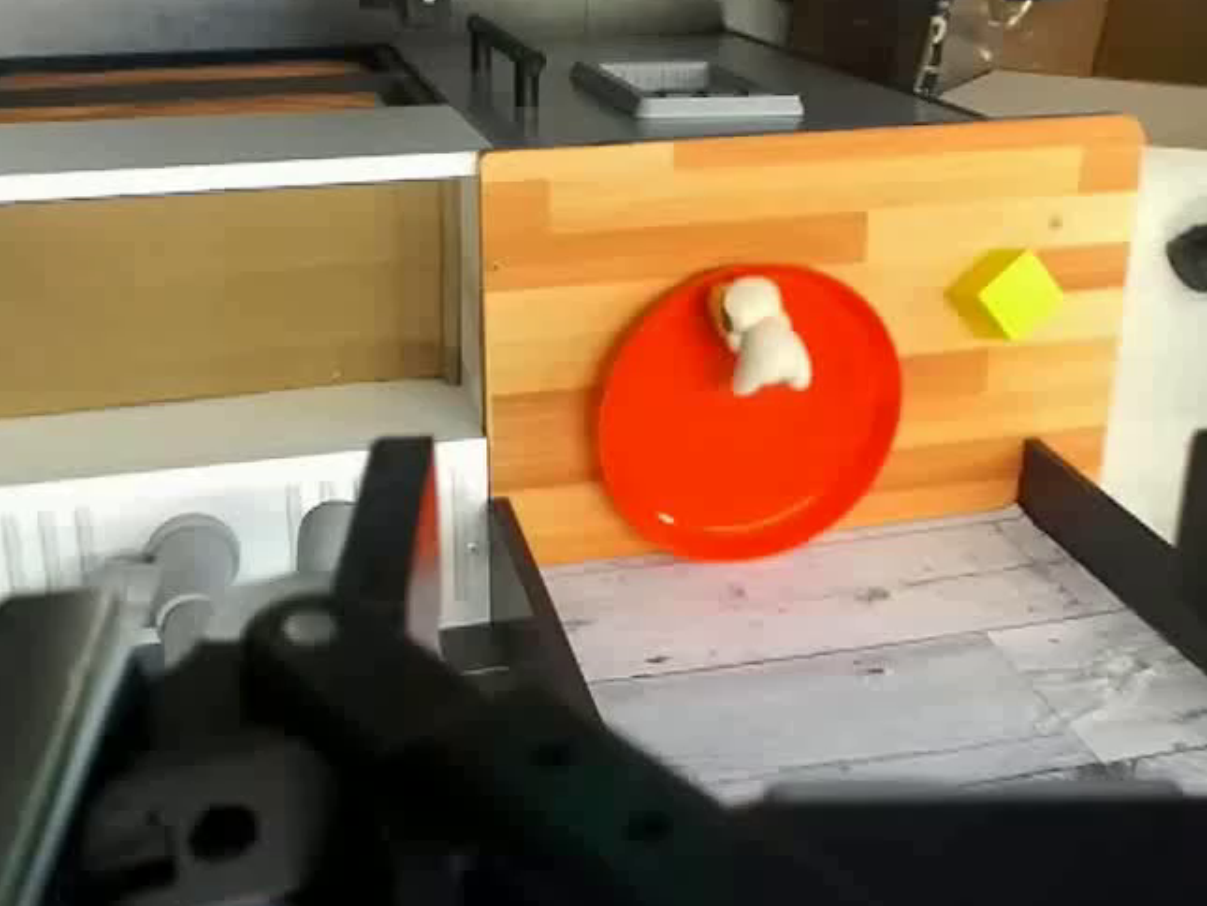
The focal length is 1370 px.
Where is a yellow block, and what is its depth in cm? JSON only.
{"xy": [1003, 296], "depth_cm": 82.8}
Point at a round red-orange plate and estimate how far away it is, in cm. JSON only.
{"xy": [738, 474], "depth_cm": 82.7}
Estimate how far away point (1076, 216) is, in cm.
84.3
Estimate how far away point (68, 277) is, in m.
0.770
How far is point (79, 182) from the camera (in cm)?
72.9
